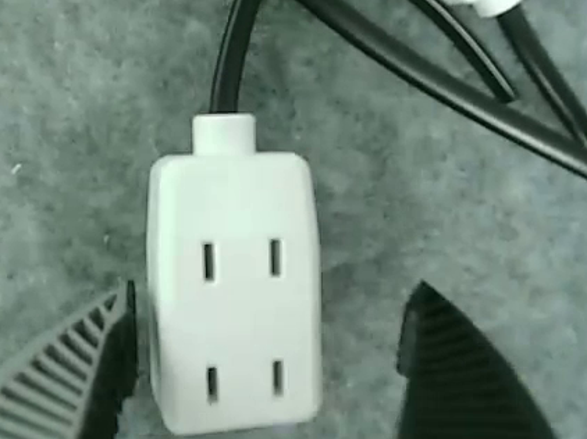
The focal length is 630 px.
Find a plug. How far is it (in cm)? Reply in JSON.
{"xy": [231, 216], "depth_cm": 11.1}
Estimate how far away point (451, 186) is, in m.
0.140
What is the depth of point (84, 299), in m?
0.125
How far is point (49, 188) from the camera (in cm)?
12.1
